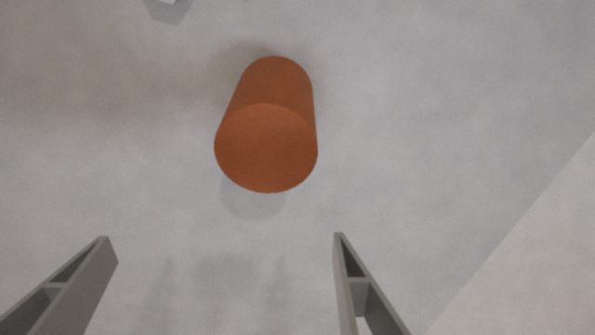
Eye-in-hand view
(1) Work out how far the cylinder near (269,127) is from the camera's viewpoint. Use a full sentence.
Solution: Looking through the camera, the cylinder near (269,127) is about 15.7 cm away.
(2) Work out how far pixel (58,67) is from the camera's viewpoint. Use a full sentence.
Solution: Looking through the camera, pixel (58,67) is about 22.2 cm away.
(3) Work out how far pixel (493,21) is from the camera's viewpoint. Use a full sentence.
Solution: Looking through the camera, pixel (493,21) is about 20.5 cm away.
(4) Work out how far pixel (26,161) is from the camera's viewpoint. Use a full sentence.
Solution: Looking through the camera, pixel (26,161) is about 26.2 cm away.
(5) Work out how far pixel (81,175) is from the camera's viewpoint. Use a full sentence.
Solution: Looking through the camera, pixel (81,175) is about 26.9 cm away.
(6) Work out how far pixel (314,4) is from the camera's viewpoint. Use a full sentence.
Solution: Looking through the camera, pixel (314,4) is about 20.0 cm away.
